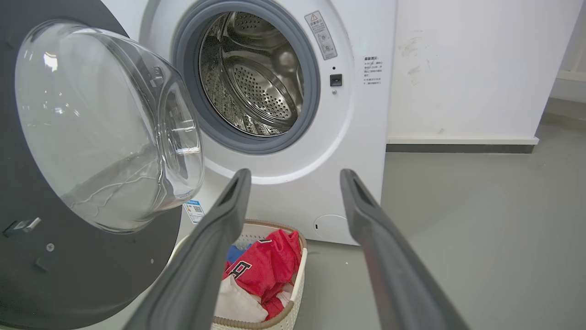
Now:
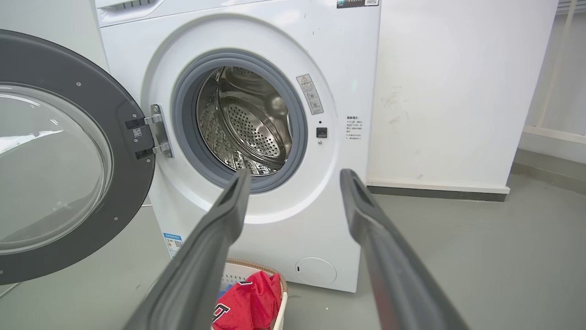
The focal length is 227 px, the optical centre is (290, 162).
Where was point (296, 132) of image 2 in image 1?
[307, 82]
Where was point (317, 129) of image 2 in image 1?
[331, 77]
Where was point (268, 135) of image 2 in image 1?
[278, 96]
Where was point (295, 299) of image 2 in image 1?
[314, 255]
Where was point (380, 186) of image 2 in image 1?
[398, 143]
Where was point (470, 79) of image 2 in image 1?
[500, 17]
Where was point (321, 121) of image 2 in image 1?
[335, 66]
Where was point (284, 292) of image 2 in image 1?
[304, 248]
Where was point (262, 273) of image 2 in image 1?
[280, 231]
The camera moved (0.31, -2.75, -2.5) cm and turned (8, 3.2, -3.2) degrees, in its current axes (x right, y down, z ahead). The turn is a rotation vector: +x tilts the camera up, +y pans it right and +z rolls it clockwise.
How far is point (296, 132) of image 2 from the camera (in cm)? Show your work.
In image 1: (307, 82)
Lens distortion: small
Without the rotation = (307, 82) rotated by (-8, -3.2, 3.2) degrees = (297, 117)
Disparity in y = 117 - 132 = -15 px
Pixels from centre = 117 - 162 = -45 px
Depth = (focal length * move down - pixels from centre * move ahead) / disparity = (227 * (-2.75) - (-45) * (-2.5)) / (-15) = (-624.25 - 112.5) / (-15) = -736.75 / (-15) = 49.1 cm
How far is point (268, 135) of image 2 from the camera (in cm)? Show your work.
In image 1: (278, 96)
Lens distortion: small
Without the rotation = (278, 96) rotated by (-8, -3.2, 3.2) degrees = (269, 128)
Disparity in y = 128 - 135 = -7 px, too small to triangulate
Estimated depth: about 92.8 cm
